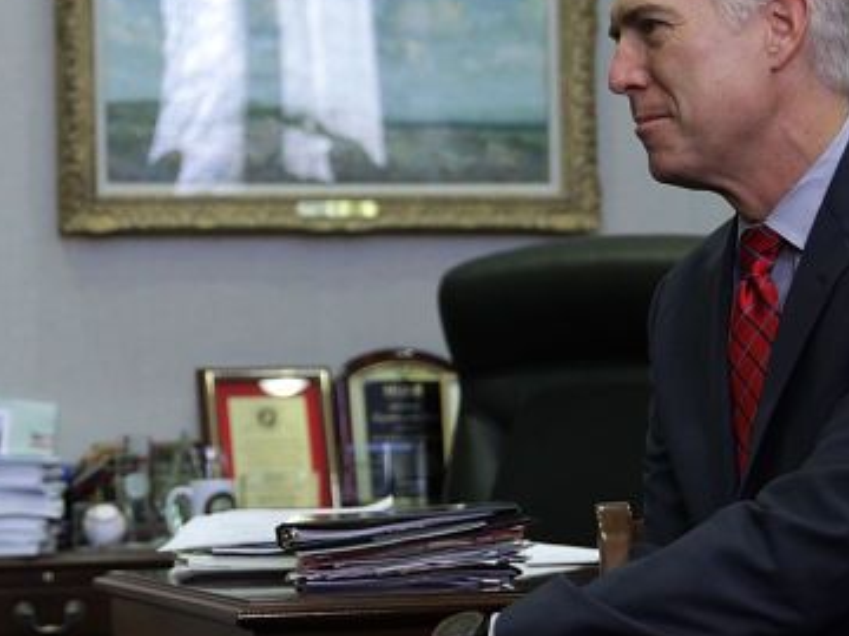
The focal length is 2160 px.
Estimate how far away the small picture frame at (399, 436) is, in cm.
472.3
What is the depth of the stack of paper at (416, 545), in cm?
233.0
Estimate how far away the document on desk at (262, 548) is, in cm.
256.1
